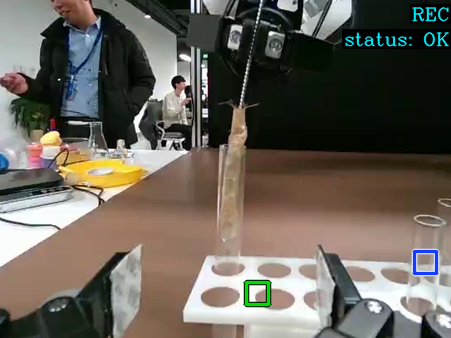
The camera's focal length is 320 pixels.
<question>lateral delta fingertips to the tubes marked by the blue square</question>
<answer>Right: 10.7cm</answer>
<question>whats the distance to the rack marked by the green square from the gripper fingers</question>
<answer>5.5cm</answer>
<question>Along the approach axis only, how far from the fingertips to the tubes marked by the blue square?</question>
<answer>2.0cm</answer>
